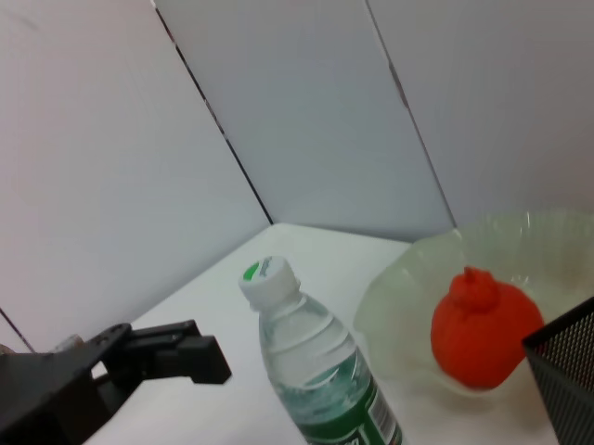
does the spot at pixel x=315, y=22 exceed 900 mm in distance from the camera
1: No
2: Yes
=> 1
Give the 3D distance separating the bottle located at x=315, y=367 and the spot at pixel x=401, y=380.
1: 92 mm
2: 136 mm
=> 1
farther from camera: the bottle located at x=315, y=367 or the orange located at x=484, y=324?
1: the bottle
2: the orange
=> 2
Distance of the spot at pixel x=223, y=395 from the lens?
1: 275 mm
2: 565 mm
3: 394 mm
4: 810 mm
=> 2
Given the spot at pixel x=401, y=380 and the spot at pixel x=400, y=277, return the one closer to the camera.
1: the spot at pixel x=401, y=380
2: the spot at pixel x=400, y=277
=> 1
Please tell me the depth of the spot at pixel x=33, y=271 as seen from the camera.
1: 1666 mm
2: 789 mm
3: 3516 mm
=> 2
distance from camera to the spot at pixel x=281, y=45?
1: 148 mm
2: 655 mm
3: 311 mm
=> 2
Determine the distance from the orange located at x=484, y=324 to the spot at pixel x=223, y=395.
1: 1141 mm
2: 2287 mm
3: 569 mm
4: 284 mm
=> 4
